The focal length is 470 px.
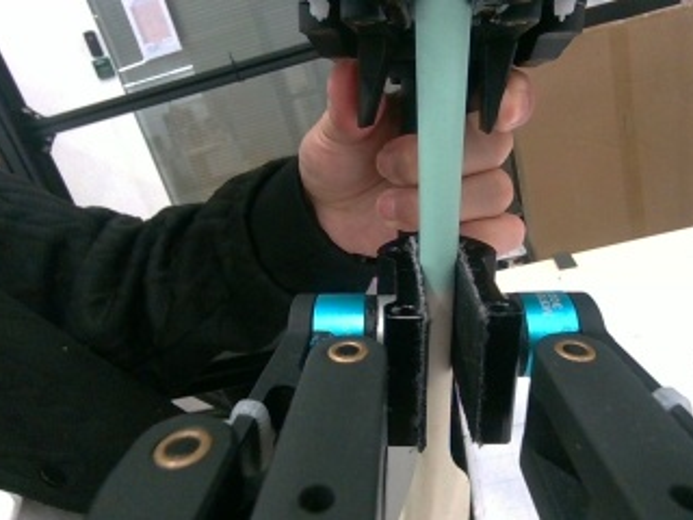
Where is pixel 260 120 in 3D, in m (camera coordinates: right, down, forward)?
(-0.390, -0.646, 2.211)

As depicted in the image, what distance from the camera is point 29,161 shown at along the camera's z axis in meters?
0.912

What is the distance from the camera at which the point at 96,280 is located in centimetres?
35.3

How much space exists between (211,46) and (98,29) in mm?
540

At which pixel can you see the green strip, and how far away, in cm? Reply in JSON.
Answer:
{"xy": [442, 139], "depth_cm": 8.6}

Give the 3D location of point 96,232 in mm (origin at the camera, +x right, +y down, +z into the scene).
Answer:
(-191, -21, 376)

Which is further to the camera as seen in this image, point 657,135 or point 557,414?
point 657,135

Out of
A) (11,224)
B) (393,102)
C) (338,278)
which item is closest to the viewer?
(393,102)

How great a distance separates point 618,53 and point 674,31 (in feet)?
0.648

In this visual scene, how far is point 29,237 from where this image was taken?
0.355 m

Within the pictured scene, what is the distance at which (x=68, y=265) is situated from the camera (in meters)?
0.361

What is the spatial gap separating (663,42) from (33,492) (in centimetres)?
192.7

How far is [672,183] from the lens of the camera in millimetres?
1625

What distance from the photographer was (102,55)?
2318mm

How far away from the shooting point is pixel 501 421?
8.2 centimetres

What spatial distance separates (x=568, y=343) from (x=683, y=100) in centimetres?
194.0

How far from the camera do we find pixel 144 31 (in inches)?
89.13

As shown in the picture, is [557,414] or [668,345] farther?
[668,345]
